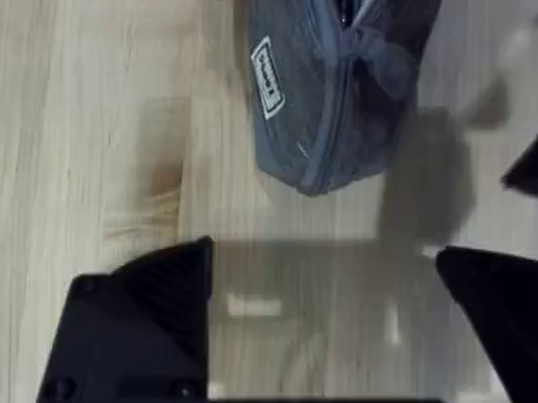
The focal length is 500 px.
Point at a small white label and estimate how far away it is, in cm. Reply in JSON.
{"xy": [262, 57], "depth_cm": 26.5}
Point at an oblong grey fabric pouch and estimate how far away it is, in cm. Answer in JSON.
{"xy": [335, 62], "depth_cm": 20.8}
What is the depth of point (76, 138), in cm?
31.3
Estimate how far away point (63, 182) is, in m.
0.31
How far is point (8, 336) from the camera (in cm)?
30.4
